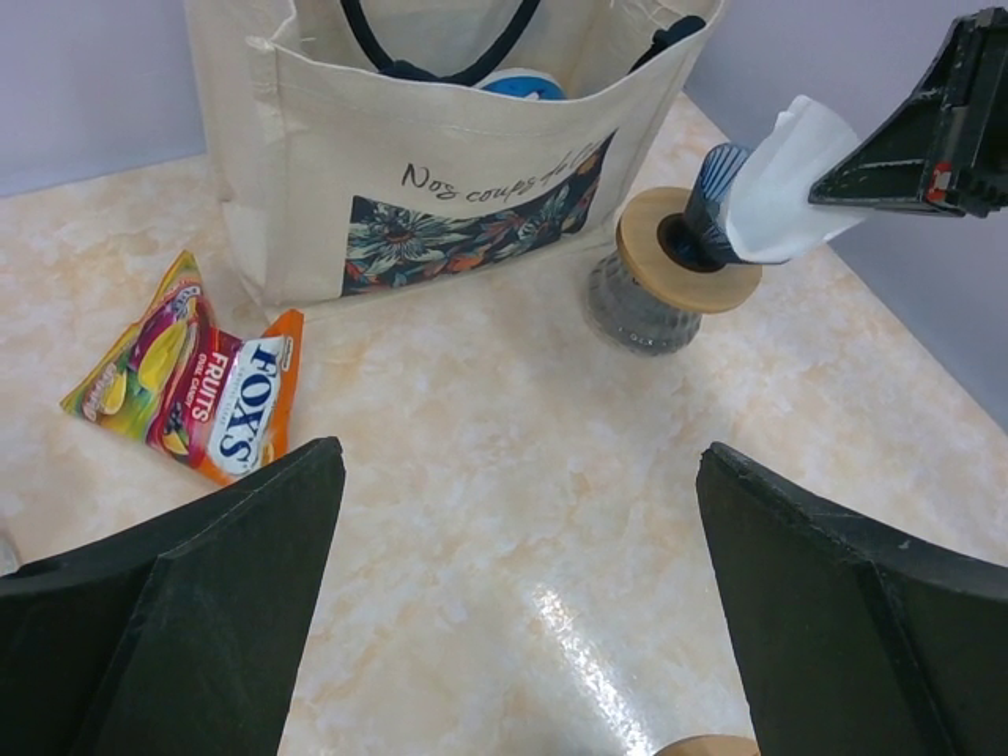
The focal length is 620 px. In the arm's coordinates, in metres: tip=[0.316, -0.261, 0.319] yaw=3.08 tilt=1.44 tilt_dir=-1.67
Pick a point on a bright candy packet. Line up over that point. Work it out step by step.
Bright candy packet: at (189, 378)
Where the gripper would land: (414, 650)
Gap right in the image ≈ -0.158 m
Gap up in the image ≈ 0.142 m
Image right, in the arm's axes = (cos(yaw), sin(yaw)) = (cos(3.08), sin(3.08)) = (-0.998, 0.062)
Image up, in the arm's axes = (-sin(yaw), cos(yaw)) = (-0.062, -0.998)
Move = gap right * image right + gap up * image up = -0.158 * (-0.998, 0.062) + 0.142 * (-0.062, -0.998) = (0.149, -0.152) m
Target = tip + move = (0.316, -0.261) + (0.149, -0.152) = (0.465, -0.413) m
Distance to move = sqrt(0.149^2 + (-0.152)^2) = 0.213 m
Lined up to begin with (within 0.02 m)? 0.213 >= 0.02, so no
